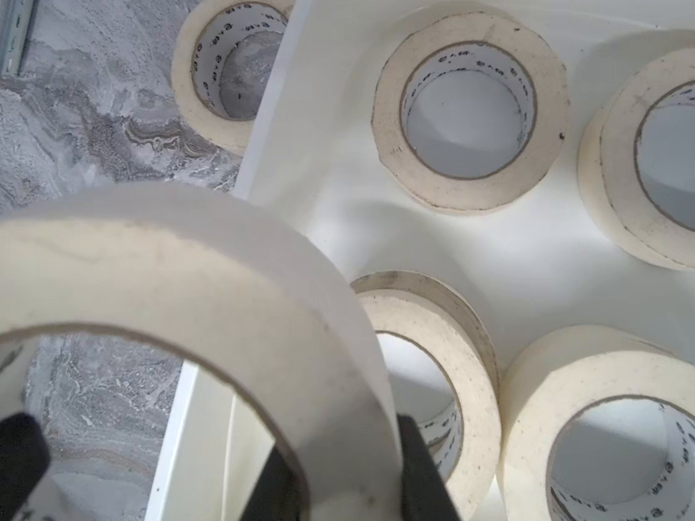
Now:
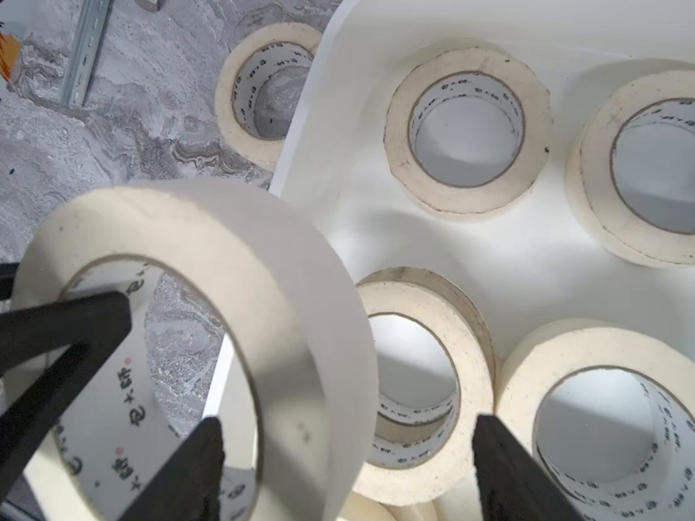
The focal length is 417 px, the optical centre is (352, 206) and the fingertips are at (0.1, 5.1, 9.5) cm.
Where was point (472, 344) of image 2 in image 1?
[476, 369]
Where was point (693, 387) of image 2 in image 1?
out of view
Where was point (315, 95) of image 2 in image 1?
[289, 70]
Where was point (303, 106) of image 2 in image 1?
[275, 82]
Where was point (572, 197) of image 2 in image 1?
[585, 189]
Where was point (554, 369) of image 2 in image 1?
[573, 398]
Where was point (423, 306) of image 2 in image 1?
[419, 324]
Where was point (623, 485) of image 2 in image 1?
[634, 508]
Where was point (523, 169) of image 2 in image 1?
[534, 158]
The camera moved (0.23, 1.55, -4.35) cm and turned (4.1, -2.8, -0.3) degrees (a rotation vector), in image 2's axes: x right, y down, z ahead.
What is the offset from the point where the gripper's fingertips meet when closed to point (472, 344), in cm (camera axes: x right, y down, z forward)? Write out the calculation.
Match in image 1: (476, 369)
Lens distortion: small
Without the rotation = (476, 369) rotated by (-4.1, 2.8, 0.3) degrees = (502, 408)
Parallax in y = 408 − 344 = 64 px
Pixels from centre = 408 − 206 = 202 px
Depth = (focal length × move down − pixels from centre × move ahead) ÷ parallax = (417 × 1.55 − 202 × (-4.35)) ÷ 64 = (646.35 − (-878.7)) ÷ 64 = 1525.05 ÷ 64 = 23.8 cm
Right of the camera ≈ 6.9 cm
Down from the camera ≈ 7.4 cm
Offset = (right, down, depth) − fingertips = (6.9, 7.4, 23.8) − (0.1, 5.1, 9.5) = (6.8, 2.3, 14.3) cm
Between the fingers? no
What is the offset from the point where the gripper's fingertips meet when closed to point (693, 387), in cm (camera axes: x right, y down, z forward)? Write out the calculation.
Match in image 1: out of view, so can't triangulate
Estimated depth ≈ 21.0 cm
Right of the camera ≈ 17.3 cm
Down from the camera ≈ 8.6 cm
Offset = (right, down, depth) − fingertips = (17.3, 8.6, 21.0) − (0.1, 5.1, 9.5) = (17.2, 3.5, 11.5) cm
Between the fingers? no
